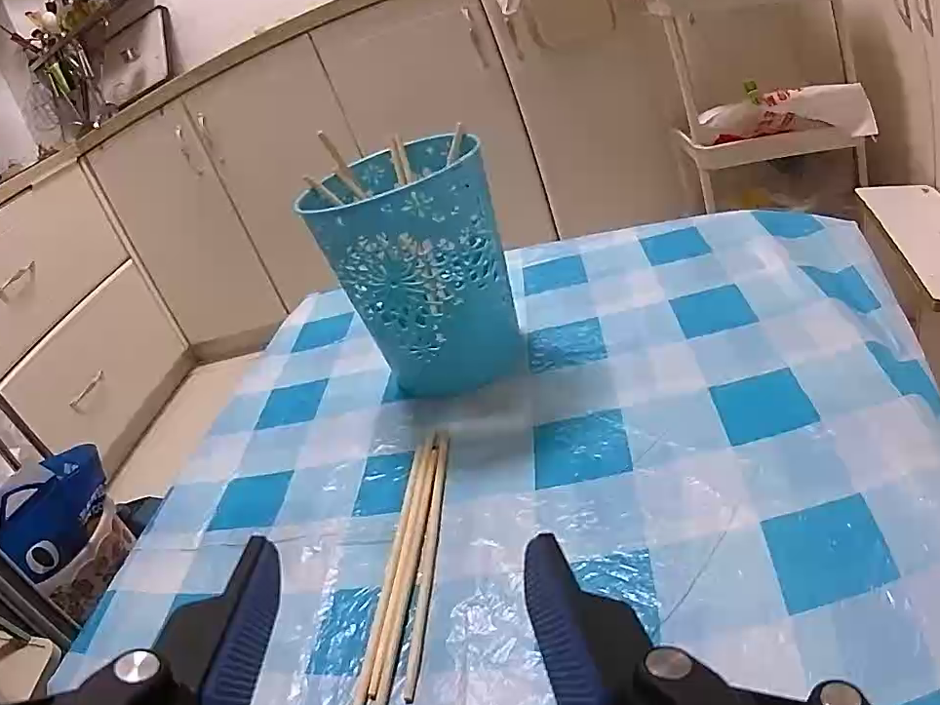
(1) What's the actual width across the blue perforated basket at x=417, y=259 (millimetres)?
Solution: about 110 mm
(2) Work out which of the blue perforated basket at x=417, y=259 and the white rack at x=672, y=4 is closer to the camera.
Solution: the blue perforated basket
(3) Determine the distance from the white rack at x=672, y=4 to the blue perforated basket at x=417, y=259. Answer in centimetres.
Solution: about 79.5 cm
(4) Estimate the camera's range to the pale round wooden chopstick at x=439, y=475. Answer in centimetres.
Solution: about 36.9 cm
